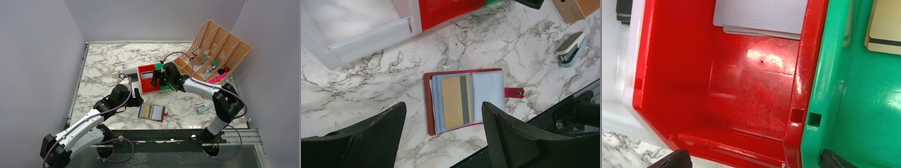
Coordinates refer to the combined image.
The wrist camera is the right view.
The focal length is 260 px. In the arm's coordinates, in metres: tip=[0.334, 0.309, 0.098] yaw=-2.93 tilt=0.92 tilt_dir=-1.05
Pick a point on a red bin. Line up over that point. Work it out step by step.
Red bin: at (747, 90)
Going straight down, the gripper lands at: (780, 146)
Offset right in the image ≈ -0.038 m
Offset up in the image ≈ 0.045 m
Image right, in the arm's axes = (cos(yaw), sin(yaw)) = (cos(-2.93), sin(-2.93)) = (-0.978, -0.210)
Image up, in the arm's axes = (-sin(yaw), cos(yaw)) = (0.210, -0.978)
Move = offset right * image right + offset up * image up = -0.038 * (-0.978, -0.210) + 0.045 * (0.210, -0.978) = (0.047, -0.036) m
Goal = tip + move = (0.334, 0.309) + (0.047, -0.036) = (0.381, 0.273) m
Distance to move = sqrt(0.047^2 + (-0.036)^2) = 0.059 m
Lined up before the move (within 0.02 m)? 0.059 >= 0.02, so no
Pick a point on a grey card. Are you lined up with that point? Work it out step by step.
Grey card: at (762, 6)
Going straight down, the gripper lands at: (780, 146)
Offset right in the image ≈ -0.017 m
Offset up in the image ≈ 0.110 m
Image right, in the arm's axes = (cos(yaw), sin(yaw)) = (cos(-2.93), sin(-2.93)) = (-0.978, -0.210)
Image up, in the arm's axes = (-sin(yaw), cos(yaw)) = (0.210, -0.978)
Move = offset right * image right + offset up * image up = -0.017 * (-0.978, -0.210) + 0.110 * (0.210, -0.978) = (0.040, -0.104) m
Goal = tip + move = (0.334, 0.309) + (0.040, -0.104) = (0.374, 0.205) m
Distance to move = sqrt(0.040^2 + (-0.104)^2) = 0.111 m
Lined up (within 0.02 m)? 0.111 >= 0.02, so no
